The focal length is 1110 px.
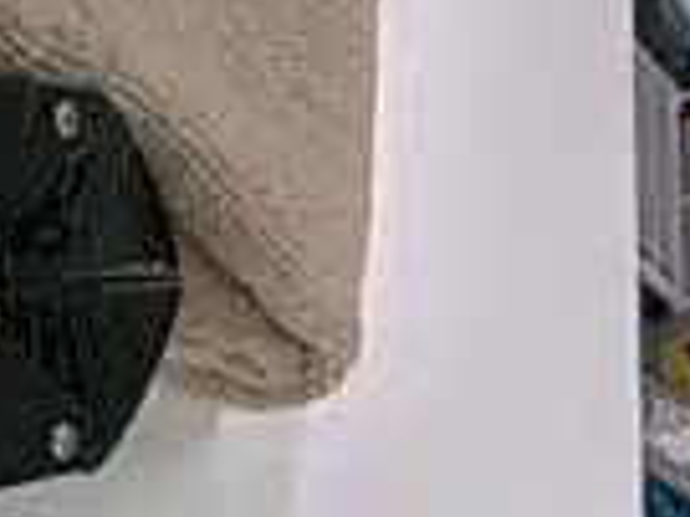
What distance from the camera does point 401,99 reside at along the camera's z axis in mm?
359

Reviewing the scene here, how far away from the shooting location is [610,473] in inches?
15.36

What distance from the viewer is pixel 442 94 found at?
37.7 centimetres

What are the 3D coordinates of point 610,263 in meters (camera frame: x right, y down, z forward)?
(0.105, 0.002, 0.428)

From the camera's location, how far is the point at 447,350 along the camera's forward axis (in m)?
0.342

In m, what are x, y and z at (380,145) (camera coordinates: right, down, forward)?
(0.012, -0.034, 0.345)

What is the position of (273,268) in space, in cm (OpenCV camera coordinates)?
(-1.4, 0.2, 25.3)

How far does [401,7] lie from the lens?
1.221 feet

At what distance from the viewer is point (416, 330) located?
1.096ft

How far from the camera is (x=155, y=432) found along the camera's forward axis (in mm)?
260

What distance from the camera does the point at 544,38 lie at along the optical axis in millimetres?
436

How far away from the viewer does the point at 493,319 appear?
36.4 centimetres
